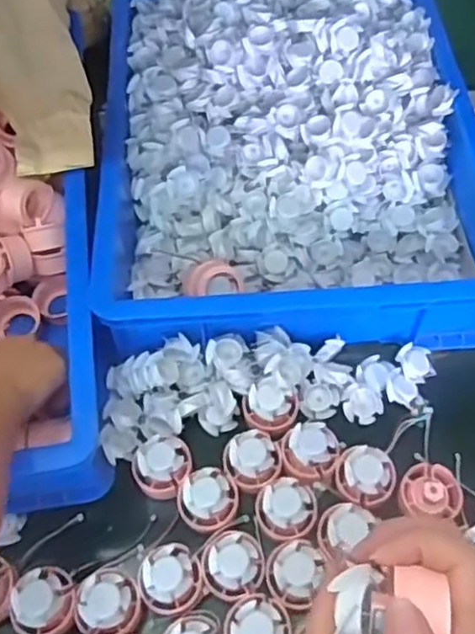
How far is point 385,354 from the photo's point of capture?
0.689 m

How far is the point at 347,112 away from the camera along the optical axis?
27.60 inches

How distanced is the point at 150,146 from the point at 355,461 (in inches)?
15.45

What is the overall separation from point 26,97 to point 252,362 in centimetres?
34.2

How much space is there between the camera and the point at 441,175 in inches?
28.71

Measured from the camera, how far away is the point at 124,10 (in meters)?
0.833

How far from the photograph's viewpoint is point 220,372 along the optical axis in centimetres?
64.8

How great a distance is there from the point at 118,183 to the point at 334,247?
9.58 inches

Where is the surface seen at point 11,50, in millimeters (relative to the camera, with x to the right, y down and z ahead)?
(-218, -258, 638)

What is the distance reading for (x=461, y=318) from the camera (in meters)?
0.690

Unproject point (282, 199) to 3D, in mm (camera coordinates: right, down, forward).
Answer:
(49, -128, 724)

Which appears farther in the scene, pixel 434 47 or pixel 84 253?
pixel 434 47

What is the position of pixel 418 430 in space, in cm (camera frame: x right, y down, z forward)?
(18.0, 11.2, 66.9)

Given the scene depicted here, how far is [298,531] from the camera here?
61.0 centimetres

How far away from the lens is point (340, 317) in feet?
2.231

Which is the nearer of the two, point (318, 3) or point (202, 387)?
point (202, 387)

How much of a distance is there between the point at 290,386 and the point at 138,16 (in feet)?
1.635

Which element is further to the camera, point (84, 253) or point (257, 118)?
point (257, 118)

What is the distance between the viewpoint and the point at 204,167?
2.413ft

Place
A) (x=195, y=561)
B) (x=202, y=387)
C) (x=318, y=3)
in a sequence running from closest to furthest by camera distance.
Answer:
(x=195, y=561) → (x=202, y=387) → (x=318, y=3)

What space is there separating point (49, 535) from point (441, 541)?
0.437 meters

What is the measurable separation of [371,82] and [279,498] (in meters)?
0.458

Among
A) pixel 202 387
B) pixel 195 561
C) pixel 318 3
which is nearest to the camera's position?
pixel 195 561
